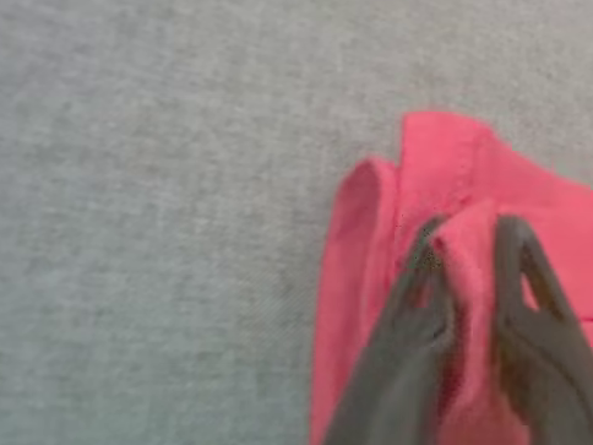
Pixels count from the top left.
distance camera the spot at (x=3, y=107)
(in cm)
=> 12 centimetres.
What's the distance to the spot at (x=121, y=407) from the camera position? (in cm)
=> 12 centimetres.
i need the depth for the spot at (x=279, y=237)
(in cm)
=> 14 centimetres.
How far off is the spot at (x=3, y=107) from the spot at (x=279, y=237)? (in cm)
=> 5 centimetres.
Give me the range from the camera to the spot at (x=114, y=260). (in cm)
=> 12 centimetres.
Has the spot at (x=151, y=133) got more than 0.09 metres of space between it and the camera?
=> Yes.
